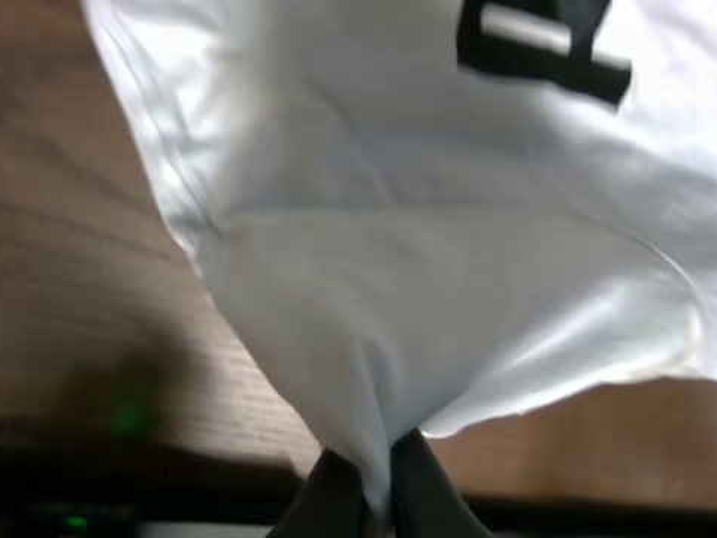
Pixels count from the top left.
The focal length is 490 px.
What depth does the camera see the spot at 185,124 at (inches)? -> 7.7 inches
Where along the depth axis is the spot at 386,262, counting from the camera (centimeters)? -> 21.2 centimeters
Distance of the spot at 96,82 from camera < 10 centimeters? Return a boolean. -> false
